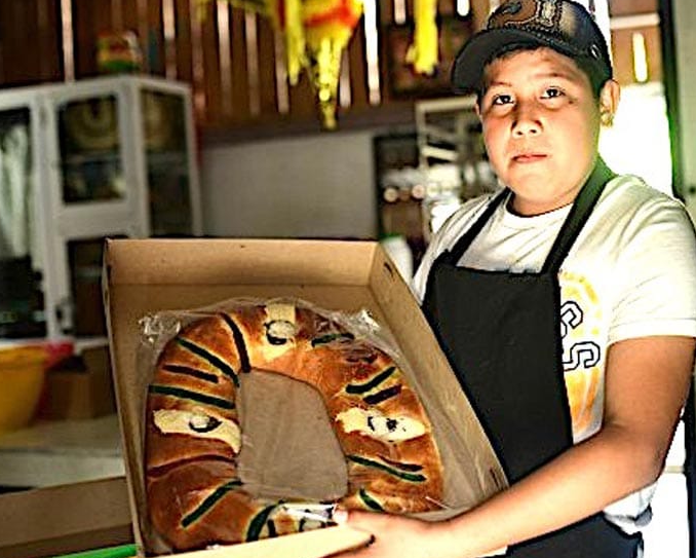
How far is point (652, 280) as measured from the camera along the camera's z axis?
3.73ft

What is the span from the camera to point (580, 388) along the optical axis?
1207 mm

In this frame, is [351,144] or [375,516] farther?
[351,144]

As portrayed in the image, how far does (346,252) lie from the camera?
51.6 inches

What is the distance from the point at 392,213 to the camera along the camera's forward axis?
5037 mm

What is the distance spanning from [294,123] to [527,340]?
4.18m

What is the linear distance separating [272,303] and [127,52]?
4.34 metres

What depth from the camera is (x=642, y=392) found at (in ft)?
3.63

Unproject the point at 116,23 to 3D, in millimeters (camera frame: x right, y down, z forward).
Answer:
(-1253, -1384, 5874)

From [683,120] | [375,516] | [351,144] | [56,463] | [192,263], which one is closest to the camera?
[375,516]

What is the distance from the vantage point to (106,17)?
5.91m

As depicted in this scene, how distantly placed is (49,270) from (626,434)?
15.7ft

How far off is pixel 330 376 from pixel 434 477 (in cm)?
18

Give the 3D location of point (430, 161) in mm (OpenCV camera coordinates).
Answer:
(369, -522, 4804)

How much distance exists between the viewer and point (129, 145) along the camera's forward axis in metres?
5.21

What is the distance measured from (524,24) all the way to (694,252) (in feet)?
1.05

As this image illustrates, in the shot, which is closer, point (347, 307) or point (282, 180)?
point (347, 307)

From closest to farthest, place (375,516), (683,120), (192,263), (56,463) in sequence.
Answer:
(375,516)
(192,263)
(683,120)
(56,463)

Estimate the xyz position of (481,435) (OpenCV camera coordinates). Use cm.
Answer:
(14, 17, 115)

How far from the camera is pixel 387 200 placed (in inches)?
199

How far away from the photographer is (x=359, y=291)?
134cm

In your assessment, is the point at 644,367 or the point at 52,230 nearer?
the point at 644,367

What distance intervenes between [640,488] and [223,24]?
4763 mm
